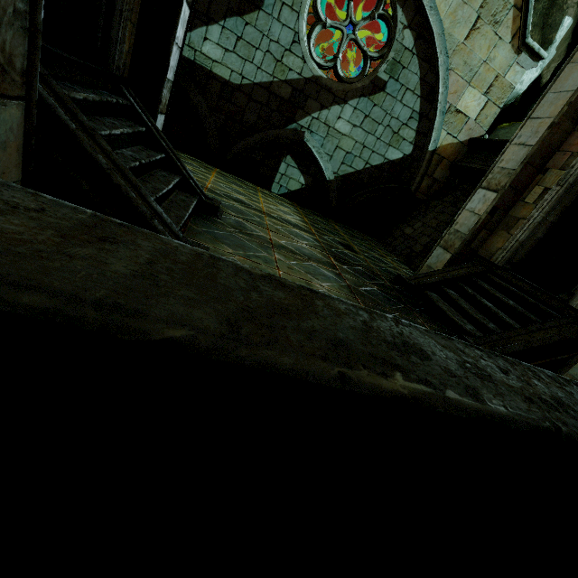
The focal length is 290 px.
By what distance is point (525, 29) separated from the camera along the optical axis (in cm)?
871

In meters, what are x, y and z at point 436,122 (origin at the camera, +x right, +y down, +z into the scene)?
(4.96, -5.59, 9.70)

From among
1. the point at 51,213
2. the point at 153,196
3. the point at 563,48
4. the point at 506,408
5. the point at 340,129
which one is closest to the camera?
the point at 51,213

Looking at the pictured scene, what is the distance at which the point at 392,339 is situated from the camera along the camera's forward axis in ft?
5.01

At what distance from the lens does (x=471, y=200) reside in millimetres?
7344

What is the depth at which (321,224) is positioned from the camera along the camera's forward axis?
9.06 metres

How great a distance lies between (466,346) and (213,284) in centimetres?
175

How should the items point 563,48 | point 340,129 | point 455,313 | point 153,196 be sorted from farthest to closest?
point 563,48 → point 340,129 → point 455,313 → point 153,196

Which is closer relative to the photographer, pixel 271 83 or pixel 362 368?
pixel 362 368

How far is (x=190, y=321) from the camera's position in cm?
94

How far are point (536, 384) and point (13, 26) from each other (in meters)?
3.90

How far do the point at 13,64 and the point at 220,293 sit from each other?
205cm

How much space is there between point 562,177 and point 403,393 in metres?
7.51

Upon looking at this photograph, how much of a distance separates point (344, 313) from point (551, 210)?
23.4ft

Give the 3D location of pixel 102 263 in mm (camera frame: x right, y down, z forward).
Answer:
(-644, -89, 999)

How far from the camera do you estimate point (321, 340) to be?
1205 mm

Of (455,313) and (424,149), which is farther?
(424,149)

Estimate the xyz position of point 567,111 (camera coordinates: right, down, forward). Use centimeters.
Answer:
(571, -364, 592)

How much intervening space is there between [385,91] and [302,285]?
33.4 ft

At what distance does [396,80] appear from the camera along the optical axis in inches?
355

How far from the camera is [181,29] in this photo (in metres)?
4.71

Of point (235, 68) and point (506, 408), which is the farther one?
point (235, 68)

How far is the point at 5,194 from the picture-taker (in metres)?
1.09
